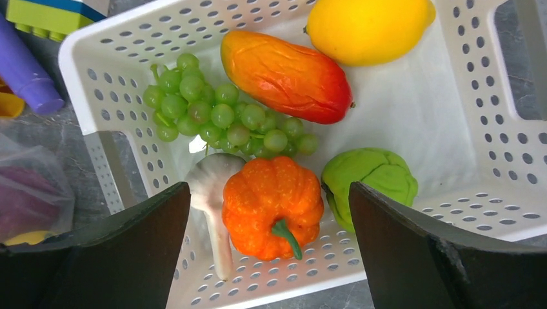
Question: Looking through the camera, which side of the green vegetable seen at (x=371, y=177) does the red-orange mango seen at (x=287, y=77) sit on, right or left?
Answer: left

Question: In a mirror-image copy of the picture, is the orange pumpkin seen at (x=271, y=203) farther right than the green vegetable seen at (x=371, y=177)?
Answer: yes

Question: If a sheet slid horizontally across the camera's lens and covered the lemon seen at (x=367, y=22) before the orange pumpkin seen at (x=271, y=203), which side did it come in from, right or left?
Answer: right

